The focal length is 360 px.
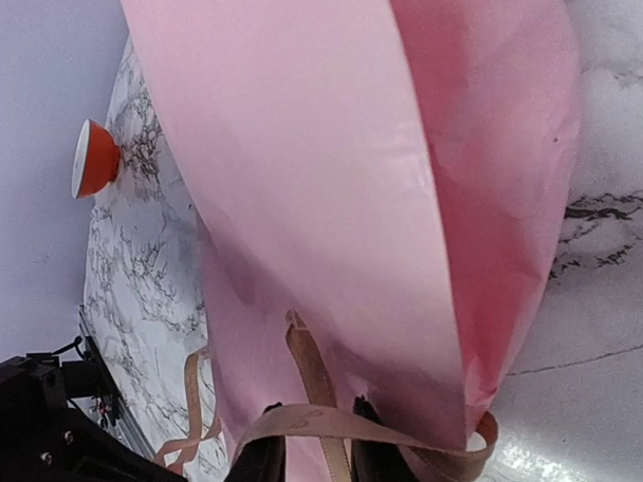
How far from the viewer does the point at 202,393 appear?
249 millimetres

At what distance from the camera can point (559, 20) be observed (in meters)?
0.096

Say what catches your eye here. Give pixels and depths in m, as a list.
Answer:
- orange-rimmed roll (93, 159): 0.411 m

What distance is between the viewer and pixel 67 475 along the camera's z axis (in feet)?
0.332

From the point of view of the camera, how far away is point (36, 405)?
0.411 ft

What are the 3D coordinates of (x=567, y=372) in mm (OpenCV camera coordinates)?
(81, 43, 96)

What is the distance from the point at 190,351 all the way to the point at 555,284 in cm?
25.2

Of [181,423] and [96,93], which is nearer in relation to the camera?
[181,423]

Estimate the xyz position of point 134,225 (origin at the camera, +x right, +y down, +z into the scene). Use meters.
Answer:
(-0.212, -0.017, 0.378)

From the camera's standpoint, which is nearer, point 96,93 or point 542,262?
point 542,262

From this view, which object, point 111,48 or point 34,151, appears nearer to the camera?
point 34,151

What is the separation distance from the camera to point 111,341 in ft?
1.450

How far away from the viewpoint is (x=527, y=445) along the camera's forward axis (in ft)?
0.330

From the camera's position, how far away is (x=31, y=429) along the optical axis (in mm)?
116

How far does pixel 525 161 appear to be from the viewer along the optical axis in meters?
0.104

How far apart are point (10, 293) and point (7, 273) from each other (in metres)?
0.042

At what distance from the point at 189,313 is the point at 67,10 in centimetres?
68.4

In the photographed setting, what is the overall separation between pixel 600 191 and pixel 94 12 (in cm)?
83.0
